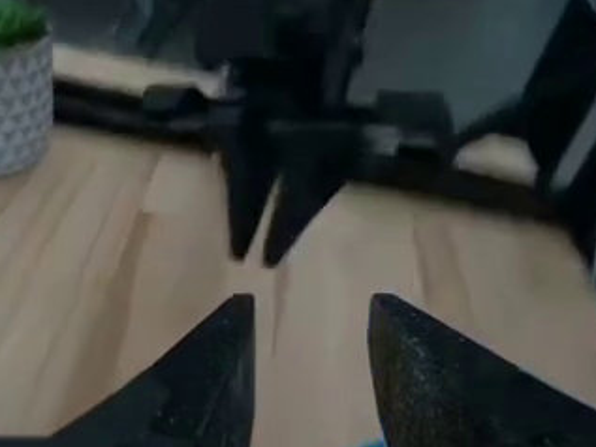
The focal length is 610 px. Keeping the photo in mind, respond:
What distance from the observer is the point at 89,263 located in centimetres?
51.1

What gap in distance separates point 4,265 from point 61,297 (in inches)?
2.29

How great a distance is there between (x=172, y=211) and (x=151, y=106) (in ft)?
0.764

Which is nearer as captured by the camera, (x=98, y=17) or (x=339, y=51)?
(x=339, y=51)

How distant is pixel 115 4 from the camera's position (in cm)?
309.8

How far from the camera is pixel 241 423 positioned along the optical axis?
0.285 ft

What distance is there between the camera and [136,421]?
62 millimetres

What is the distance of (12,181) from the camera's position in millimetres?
572

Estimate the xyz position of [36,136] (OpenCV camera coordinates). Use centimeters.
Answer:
(-25.4, -8.5, 57.6)

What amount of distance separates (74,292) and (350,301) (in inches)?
9.39

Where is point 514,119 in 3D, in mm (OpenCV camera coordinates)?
(227, -111, 655)

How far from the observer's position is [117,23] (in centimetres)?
294.4

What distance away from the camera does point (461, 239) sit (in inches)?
26.54

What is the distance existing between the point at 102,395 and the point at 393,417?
367mm

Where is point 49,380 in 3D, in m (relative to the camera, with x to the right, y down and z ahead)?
(-0.174, 0.110, 0.416)

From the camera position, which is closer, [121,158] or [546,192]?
[121,158]

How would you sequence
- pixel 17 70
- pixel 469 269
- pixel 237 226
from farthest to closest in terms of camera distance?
1. pixel 469 269
2. pixel 17 70
3. pixel 237 226

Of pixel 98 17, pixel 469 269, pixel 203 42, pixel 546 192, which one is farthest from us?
pixel 98 17

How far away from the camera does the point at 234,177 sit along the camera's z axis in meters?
0.349

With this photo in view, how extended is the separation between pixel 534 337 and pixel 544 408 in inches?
21.74

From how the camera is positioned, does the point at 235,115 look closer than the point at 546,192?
Yes

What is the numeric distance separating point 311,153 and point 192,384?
0.266 meters

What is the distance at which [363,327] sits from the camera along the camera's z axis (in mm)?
531
